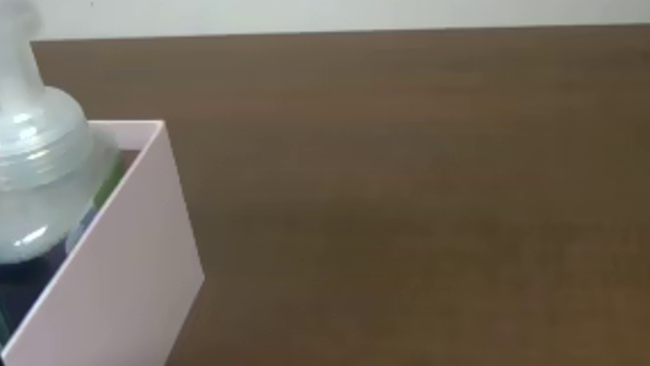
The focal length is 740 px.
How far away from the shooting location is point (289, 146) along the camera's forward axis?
479 millimetres

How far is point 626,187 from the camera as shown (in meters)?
0.40

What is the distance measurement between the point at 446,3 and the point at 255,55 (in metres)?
0.16

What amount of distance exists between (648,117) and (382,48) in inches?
8.53

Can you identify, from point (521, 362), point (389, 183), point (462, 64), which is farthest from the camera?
point (462, 64)

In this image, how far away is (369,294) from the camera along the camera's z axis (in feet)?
1.18

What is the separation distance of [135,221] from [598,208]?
0.24 m

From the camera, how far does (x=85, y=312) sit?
266 mm

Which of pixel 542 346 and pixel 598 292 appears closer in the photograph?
pixel 542 346

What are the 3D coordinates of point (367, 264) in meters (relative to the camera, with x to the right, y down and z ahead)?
(0.022, 0.040, 0.376)

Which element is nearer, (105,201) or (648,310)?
(105,201)

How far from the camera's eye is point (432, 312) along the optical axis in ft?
1.13

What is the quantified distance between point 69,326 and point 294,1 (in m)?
0.42

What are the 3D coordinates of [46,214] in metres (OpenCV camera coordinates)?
(-0.097, 0.010, 0.265)

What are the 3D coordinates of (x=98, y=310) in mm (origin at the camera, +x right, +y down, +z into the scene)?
(-81, 45, 275)

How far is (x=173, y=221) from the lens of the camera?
0.34 metres

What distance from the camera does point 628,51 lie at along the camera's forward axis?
54.1 cm

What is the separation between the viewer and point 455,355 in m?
0.32

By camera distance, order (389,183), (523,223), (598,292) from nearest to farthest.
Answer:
1. (598,292)
2. (523,223)
3. (389,183)

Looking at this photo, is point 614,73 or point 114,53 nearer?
point 614,73

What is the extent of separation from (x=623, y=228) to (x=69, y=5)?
510mm

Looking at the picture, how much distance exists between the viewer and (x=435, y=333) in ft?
1.09

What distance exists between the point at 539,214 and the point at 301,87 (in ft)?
0.72
